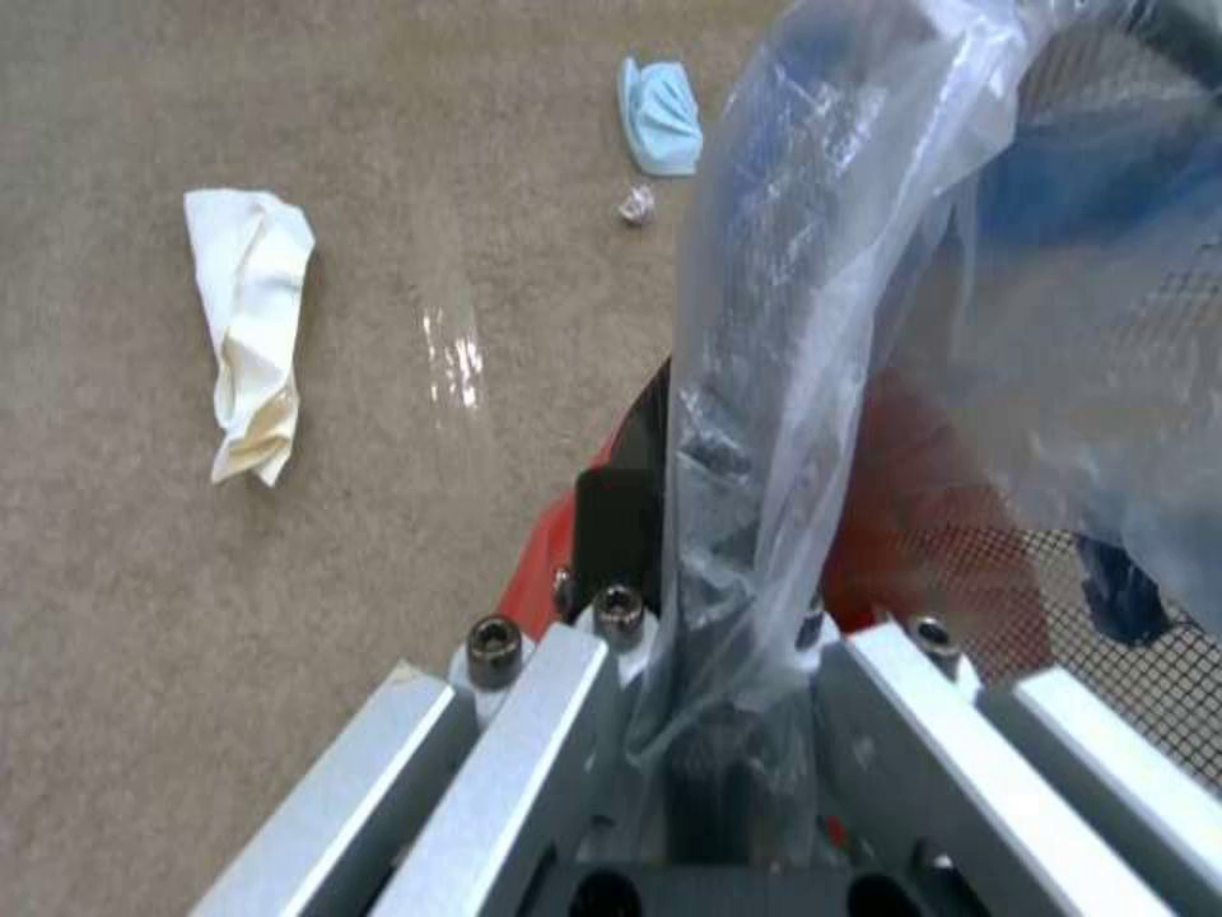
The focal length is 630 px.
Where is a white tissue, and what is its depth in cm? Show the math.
Location: (252, 243)
Opposite edges: (245, 191), (275, 480)
Span in the image = √((275 − 245)² + (480 − 191)²) = 291 px
True span ≈ 20.7 cm
Distance = focal length × true span / span in the image = 630 × 20.7 / 291 = 44.8 cm
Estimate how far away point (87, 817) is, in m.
0.351
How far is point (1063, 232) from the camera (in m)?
0.137
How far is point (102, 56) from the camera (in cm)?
59.7
